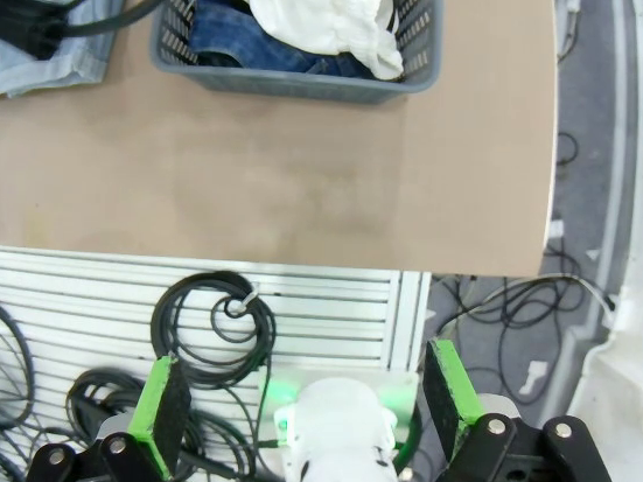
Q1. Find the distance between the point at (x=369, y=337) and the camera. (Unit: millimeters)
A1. Maybe 613 millimeters.

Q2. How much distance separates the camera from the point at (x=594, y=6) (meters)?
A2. The point at (x=594, y=6) sits about 1.260 meters away.

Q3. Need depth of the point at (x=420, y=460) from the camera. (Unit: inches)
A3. 59.7 inches from the camera.

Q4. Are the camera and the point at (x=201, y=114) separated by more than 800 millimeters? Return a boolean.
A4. false

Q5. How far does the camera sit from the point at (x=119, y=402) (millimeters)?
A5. Close to 578 millimeters.

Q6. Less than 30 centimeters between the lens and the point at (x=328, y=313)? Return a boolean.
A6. false

